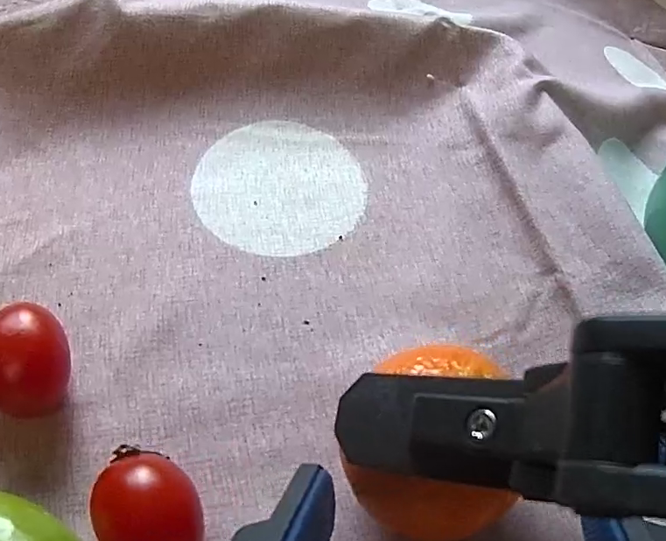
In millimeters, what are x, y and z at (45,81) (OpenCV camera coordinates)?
(-127, -82, 197)

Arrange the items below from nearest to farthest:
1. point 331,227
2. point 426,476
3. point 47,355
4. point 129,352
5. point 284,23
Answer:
1. point 426,476
2. point 47,355
3. point 129,352
4. point 331,227
5. point 284,23

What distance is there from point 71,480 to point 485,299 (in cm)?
14.5

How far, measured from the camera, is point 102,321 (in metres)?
0.154

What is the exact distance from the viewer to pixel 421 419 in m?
0.085

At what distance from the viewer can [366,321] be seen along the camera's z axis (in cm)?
17.2

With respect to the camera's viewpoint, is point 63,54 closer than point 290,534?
No

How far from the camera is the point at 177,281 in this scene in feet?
0.552

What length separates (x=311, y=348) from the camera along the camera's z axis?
16.2 cm

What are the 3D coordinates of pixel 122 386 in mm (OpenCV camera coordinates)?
(-61, 30, 143)

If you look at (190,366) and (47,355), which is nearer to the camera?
(47,355)

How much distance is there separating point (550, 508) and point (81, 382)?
142 mm

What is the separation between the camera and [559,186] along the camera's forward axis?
0.656ft

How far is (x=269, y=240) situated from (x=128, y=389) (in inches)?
2.77

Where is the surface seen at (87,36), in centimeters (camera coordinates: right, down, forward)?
(-11.2, -10.2, 20.2)

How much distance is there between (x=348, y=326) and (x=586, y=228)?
98 millimetres

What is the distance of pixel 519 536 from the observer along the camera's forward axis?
5.17 inches

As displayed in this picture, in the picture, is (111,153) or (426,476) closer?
(426,476)

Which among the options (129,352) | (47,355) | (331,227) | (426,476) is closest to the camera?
(426,476)

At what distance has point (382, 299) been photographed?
0.584ft

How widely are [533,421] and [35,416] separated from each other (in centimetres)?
12.5

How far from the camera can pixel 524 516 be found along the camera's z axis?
0.135m

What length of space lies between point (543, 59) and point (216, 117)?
229 millimetres
